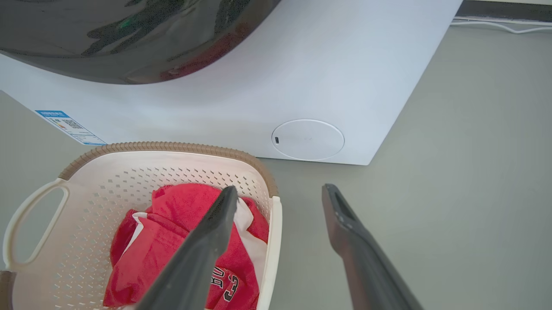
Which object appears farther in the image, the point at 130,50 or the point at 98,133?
the point at 98,133

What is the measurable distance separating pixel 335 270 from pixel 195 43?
383 millimetres

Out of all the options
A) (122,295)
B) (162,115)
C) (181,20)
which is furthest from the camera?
(162,115)

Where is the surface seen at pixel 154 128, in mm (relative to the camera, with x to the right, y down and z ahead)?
(-245, -90, 424)

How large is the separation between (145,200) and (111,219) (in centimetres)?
6.1

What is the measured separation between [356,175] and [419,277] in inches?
8.23

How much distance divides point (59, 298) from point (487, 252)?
64.6 centimetres

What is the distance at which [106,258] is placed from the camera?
1.053ft

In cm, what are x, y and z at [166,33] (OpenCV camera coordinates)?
(-11.1, -14.1, 20.9)

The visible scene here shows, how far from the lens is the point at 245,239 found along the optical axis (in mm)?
277

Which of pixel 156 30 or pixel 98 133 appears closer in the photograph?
pixel 156 30

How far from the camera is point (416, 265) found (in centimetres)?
35.3

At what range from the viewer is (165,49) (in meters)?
0.222

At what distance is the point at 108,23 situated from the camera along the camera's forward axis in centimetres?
20.8

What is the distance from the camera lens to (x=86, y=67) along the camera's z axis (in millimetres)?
253

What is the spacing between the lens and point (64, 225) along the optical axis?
0.274 metres

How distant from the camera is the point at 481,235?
14.41 inches

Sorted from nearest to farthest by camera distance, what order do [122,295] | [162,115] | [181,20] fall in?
[181,20]
[122,295]
[162,115]

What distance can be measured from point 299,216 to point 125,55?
35.4 cm

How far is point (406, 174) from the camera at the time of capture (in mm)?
441

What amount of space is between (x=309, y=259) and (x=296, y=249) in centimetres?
2.7

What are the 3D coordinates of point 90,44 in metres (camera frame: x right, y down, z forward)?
(-0.208, -0.144, 0.227)

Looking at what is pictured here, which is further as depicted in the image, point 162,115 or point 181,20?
point 162,115
